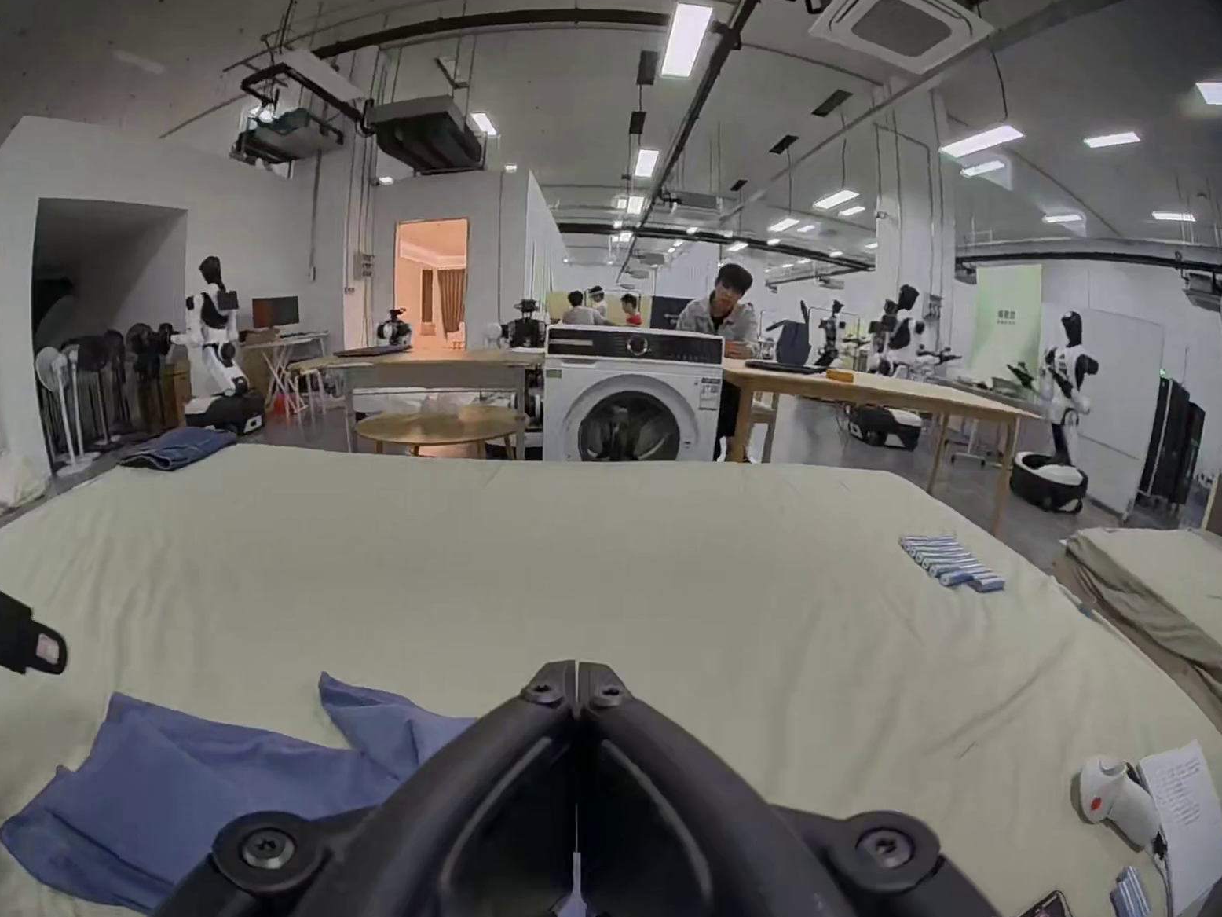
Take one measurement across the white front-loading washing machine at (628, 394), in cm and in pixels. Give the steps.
Physical size ~ 57.7 cm
Opposite edges: (544, 392), (719, 397)
Apparent size = sqrt((719 - 544)**2 + (397 - 392)**2) = 175 px
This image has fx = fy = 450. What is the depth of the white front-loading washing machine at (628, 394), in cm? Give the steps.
Depth = focal length * physical size / apparent size = 450 * 57.7 / 175 = 148.4 cm
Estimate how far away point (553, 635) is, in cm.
43.1
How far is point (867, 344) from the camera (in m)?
5.329
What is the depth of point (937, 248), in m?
4.435
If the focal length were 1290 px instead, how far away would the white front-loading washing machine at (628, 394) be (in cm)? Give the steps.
Depth = focal length * physical size / apparent size = 1290 * 57.7 / 175 = 425.3 cm
